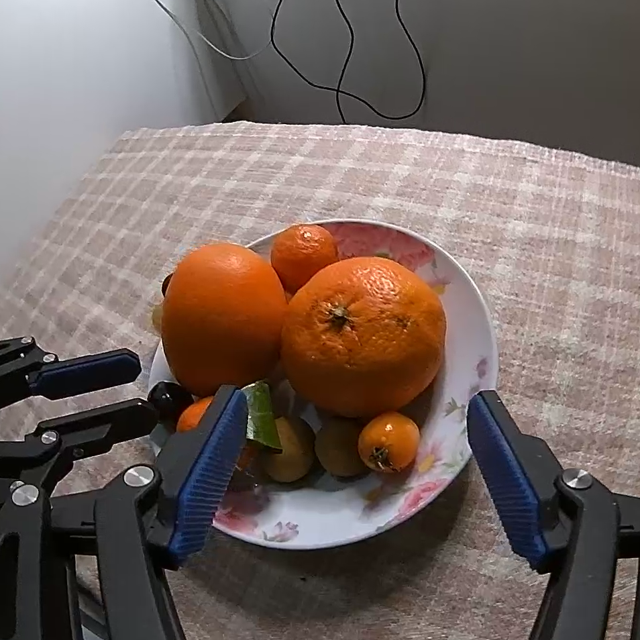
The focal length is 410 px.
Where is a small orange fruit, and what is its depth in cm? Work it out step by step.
Position in the image: (386, 442)
Endpoints: (359, 435), (417, 449)
Span in the image = sqrt((417 - 359)^2 + (449 - 435)^2) = 60 px
Real span ≈ 2.3 cm
Depth = focal length * real span / span in the image = 410 * 2.3 / 60 = 15.7 cm
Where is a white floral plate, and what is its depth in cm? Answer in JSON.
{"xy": [318, 512], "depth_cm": 15.5}
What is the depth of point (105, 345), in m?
0.276
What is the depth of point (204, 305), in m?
0.171
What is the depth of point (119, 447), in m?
0.219
